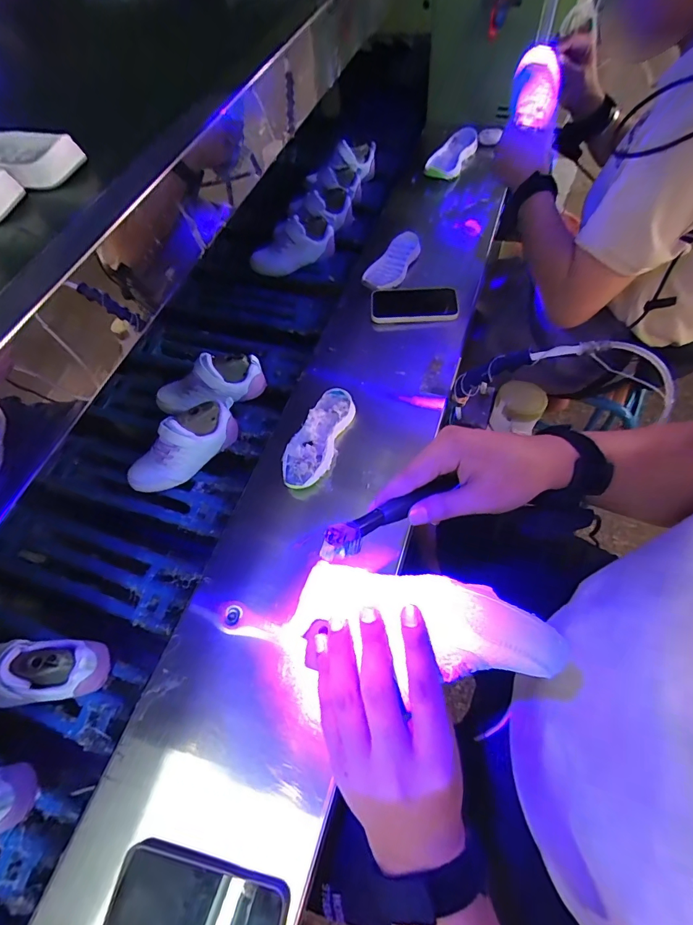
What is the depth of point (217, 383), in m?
0.646
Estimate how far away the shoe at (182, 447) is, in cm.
63.6
